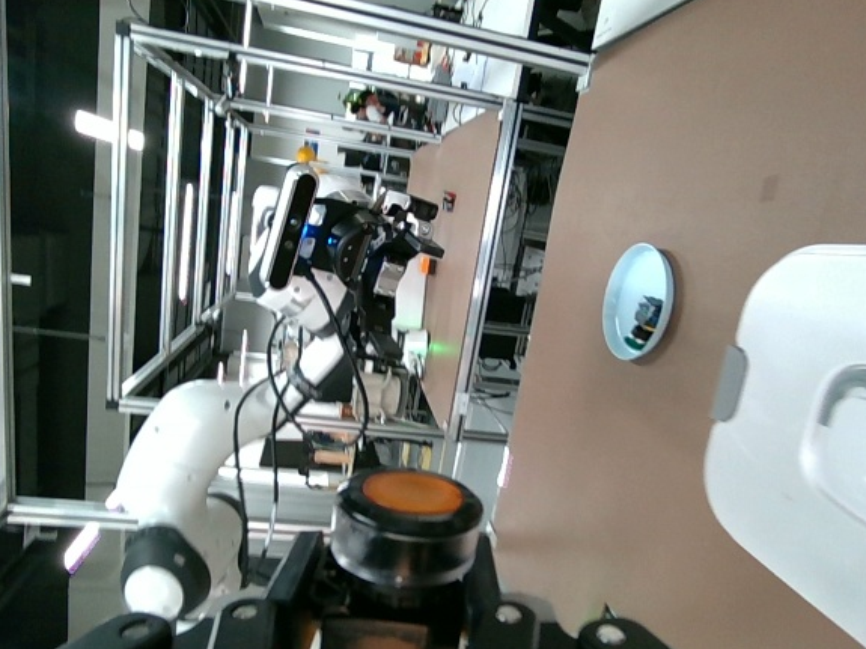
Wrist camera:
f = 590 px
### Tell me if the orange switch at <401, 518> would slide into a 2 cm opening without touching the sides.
No

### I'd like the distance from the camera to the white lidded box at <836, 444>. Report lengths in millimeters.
388 mm from the camera.

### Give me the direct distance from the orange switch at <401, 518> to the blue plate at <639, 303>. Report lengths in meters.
My estimate is 0.863 m.

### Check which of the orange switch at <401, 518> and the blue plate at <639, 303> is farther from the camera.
My answer is the blue plate.

